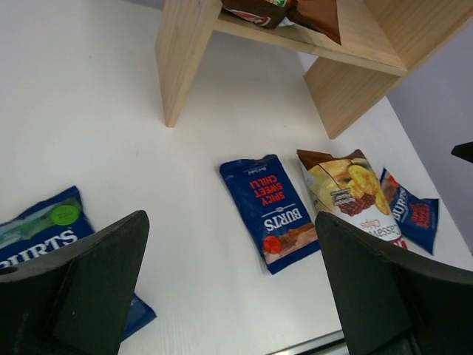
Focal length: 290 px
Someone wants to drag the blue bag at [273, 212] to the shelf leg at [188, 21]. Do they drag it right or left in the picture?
left
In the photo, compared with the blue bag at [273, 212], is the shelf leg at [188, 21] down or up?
up
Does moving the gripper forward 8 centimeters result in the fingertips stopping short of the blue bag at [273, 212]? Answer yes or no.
yes
